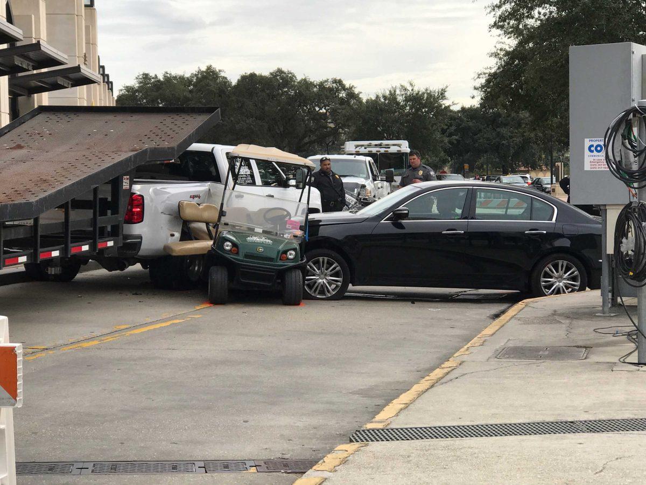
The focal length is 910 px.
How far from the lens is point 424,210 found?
495 inches

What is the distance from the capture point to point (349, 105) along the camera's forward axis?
7950 centimetres

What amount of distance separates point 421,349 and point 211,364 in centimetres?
222

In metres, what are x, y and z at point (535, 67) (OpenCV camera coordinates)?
(7.67, -6.33, 32.94)

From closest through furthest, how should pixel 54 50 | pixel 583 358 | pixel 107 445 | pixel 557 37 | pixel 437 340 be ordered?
pixel 107 445 < pixel 583 358 < pixel 437 340 < pixel 54 50 < pixel 557 37

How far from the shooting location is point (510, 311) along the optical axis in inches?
443

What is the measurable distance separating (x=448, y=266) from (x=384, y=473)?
768 centimetres

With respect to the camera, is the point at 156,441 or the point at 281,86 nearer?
the point at 156,441

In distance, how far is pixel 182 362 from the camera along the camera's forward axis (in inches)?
327

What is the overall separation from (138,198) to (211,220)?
1.13 metres

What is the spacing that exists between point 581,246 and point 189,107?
5.99 m

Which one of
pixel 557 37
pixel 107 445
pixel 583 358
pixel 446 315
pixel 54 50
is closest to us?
pixel 107 445

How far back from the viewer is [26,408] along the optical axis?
6574 mm

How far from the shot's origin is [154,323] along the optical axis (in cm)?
1062

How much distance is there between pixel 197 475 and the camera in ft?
16.7

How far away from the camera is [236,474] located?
5129mm

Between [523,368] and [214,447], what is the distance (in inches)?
124

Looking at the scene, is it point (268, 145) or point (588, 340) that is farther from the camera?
point (268, 145)

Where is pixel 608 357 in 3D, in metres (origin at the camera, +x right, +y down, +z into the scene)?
(2.50, 1.00, 8.01)

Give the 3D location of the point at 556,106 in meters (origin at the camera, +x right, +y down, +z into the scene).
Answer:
(8.92, -5.19, 34.78)

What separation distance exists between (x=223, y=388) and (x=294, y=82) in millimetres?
72293

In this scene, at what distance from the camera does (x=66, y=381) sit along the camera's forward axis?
7496 millimetres

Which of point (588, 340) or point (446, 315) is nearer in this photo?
point (588, 340)
